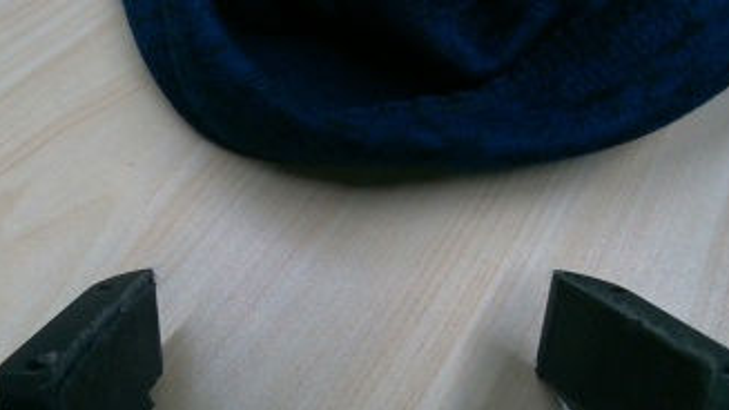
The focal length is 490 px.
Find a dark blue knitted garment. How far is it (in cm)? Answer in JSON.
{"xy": [467, 83], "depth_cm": 13.1}
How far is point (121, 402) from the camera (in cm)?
7.6
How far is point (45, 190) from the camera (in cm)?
12.9
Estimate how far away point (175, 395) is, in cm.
10.5
